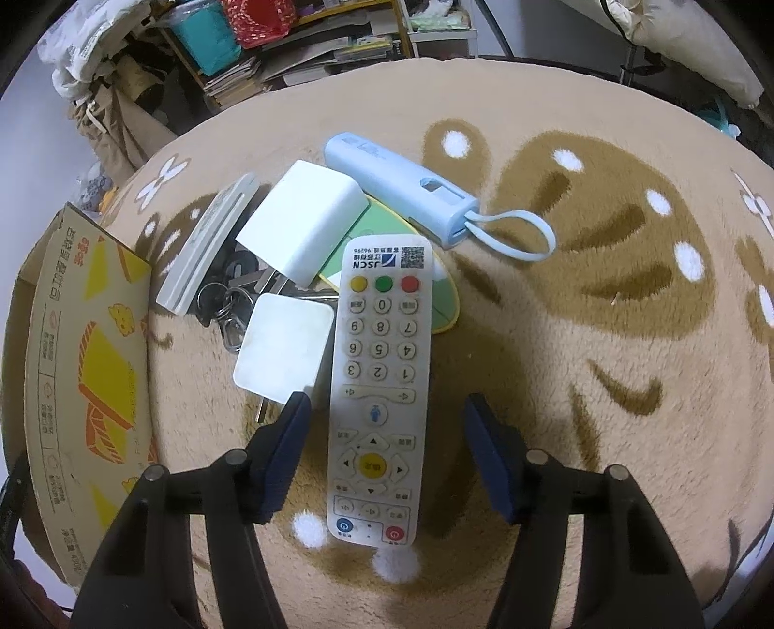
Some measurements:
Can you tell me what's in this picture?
A white remote control lies on a tan patterned cloth between two dark gripper fingers, with white plug-like blocks, keys, a light blue object with a loop and a cardboard box nearby.
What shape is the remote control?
It is a long, slim rectangle with rounded corners.
Jaw opening for the remote at column 379, row 387? (Unit: cm) Number only.
4.2
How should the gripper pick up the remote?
Grip it gently by its two long sides, keeping off the buttons.
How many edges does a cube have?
Twelve edges
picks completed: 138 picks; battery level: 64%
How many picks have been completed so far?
138 picks
